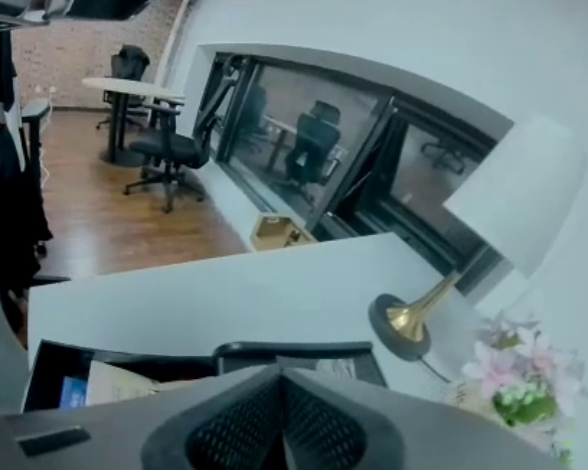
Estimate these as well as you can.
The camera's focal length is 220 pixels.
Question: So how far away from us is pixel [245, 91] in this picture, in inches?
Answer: 81.1

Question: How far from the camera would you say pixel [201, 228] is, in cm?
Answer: 151.0

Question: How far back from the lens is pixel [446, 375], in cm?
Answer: 29.1

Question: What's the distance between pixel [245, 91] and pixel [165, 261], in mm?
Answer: 1921

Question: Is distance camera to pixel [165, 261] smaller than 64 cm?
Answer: Nope.

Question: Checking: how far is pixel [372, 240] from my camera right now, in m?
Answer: 0.648

